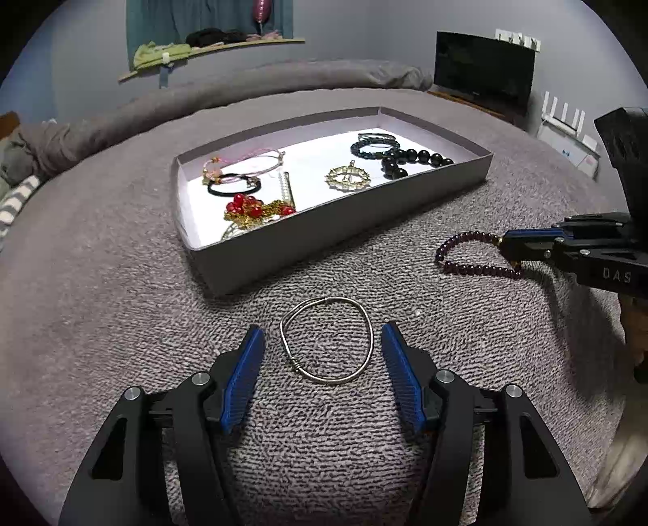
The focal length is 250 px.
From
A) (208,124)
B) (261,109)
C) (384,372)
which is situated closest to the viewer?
(384,372)

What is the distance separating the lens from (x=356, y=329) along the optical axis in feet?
0.380

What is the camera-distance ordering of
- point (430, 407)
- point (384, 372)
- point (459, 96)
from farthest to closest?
point (459, 96), point (384, 372), point (430, 407)

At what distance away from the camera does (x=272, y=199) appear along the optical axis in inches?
7.69

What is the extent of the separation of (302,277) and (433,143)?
0.254m

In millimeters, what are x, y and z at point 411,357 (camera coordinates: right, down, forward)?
(33, 34, 85)

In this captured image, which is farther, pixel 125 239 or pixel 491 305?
pixel 125 239

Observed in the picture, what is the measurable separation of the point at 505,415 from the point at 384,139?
311mm

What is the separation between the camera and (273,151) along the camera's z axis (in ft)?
0.881

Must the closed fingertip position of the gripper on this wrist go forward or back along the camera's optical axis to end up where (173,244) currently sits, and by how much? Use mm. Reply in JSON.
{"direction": "forward", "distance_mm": 33}

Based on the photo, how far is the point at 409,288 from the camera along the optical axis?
131 millimetres

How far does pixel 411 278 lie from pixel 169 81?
7.368ft

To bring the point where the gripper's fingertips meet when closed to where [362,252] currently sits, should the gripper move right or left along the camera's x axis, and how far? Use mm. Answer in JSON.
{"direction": "right", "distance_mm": 24}

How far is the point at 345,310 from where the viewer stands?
12.4 centimetres

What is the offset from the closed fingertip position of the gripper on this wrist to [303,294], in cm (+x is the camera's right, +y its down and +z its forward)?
(-1.1, -2.1, 0.1)

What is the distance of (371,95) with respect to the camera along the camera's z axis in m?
0.588

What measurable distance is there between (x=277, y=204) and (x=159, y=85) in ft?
7.045

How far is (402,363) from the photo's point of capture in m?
0.085

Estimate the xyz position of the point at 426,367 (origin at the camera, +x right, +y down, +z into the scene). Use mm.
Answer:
(37, 36, 80)

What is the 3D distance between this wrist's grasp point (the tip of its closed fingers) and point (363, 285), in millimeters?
33

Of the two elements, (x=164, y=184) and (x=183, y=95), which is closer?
(x=164, y=184)

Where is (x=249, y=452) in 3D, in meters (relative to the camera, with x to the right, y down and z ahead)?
(-0.029, 0.072, 0.075)

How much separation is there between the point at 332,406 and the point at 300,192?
0.538ft

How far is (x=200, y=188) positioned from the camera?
220 mm

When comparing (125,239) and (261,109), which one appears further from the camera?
(261,109)

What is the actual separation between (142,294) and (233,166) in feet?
0.576

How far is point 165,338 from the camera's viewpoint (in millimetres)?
111
